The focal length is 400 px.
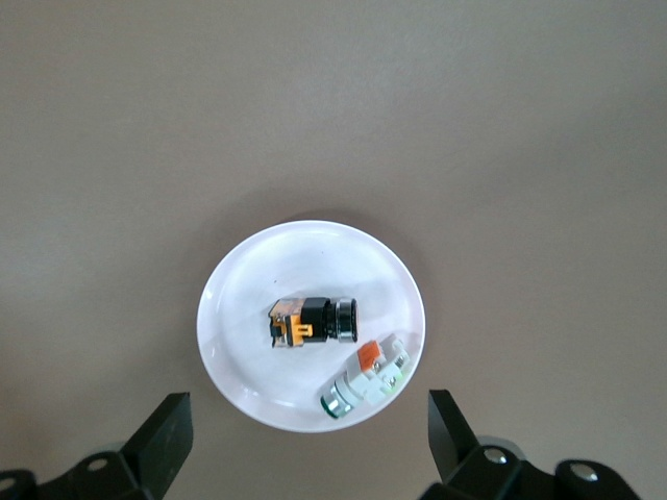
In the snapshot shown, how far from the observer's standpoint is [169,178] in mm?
315

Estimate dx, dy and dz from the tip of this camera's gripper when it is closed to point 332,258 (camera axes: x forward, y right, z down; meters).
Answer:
(0.167, 0.009, -0.054)

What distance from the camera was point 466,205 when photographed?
1.077 feet

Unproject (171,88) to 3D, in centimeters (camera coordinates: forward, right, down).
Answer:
(29.9, -12.3, -12.2)

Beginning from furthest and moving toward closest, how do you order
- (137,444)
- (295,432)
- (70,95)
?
1. (295,432)
2. (70,95)
3. (137,444)

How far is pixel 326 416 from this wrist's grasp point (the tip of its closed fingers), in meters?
0.205

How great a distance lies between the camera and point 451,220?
33.1 cm

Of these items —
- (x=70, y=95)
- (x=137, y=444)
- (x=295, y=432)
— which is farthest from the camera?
(x=295, y=432)

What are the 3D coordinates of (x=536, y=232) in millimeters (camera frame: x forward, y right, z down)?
(335, 168, -16)

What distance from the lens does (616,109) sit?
12.38 inches

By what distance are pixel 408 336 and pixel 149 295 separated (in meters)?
0.219

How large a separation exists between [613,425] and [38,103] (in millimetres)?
567

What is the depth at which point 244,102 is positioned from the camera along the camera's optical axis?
0.304 metres

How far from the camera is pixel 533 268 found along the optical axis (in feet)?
1.123

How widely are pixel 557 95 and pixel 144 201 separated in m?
0.334

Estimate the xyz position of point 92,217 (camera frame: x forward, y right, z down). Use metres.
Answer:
(0.319, -0.194, -0.028)

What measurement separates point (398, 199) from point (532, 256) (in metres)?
0.126

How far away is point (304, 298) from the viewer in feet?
1.100

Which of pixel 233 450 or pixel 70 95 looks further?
pixel 233 450

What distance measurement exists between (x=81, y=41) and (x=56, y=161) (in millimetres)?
91

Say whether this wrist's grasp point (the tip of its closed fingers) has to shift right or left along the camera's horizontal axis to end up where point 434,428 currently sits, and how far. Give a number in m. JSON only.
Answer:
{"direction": "right", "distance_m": 0.045}

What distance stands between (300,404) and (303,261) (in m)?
0.128

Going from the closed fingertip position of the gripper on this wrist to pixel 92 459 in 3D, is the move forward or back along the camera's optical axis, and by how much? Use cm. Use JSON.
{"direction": "back", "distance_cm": 6.1}

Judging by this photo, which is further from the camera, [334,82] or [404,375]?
[404,375]

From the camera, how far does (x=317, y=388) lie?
1.164 ft

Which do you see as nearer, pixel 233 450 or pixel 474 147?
pixel 474 147

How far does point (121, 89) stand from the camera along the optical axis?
11.75 inches
